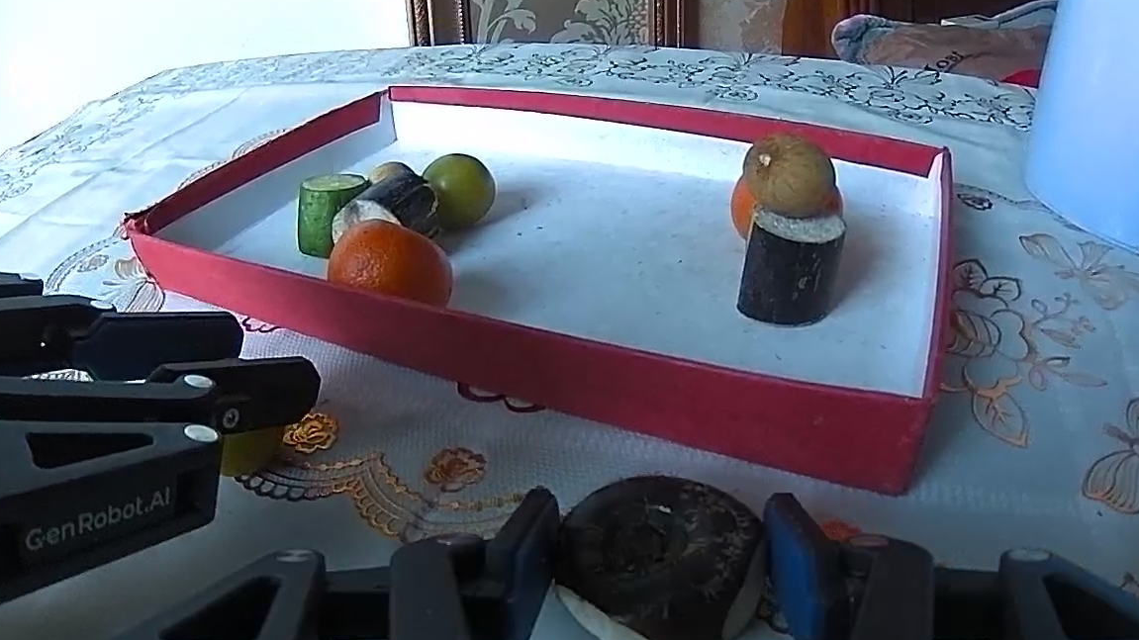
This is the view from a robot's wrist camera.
How wide does the brownish round fruit at pixel (x=789, y=172) measure? Answer: approximately 0.030 meters
Camera-to-brownish round fruit at pixel (x=789, y=172) range? Answer: approximately 0.226 meters
Out of the shallow red-rimmed tray and the orange at pixel (x=382, y=256), which is closer in? Answer: the orange
